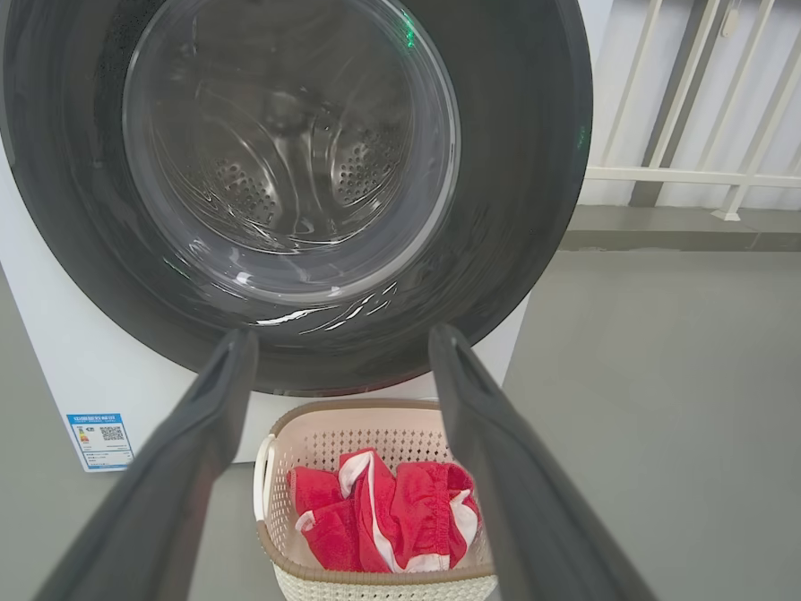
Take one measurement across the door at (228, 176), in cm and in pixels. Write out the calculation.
Actual size ≈ 52.6 cm
Endpoints: (12, 176), (583, 176)
Size in pixels = 583 - 12 = 571 px
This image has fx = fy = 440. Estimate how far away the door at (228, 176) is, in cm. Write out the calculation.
Distance = focal length × actual size / size in pixels = 440 × 52.6 / 571 = 40.5 cm
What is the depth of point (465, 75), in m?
0.40
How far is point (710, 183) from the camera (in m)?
1.62
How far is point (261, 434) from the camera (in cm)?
63.1
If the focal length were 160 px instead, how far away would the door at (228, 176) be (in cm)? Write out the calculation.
Distance = focal length × actual size / size in pixels = 160 × 52.6 / 571 = 14.7 cm
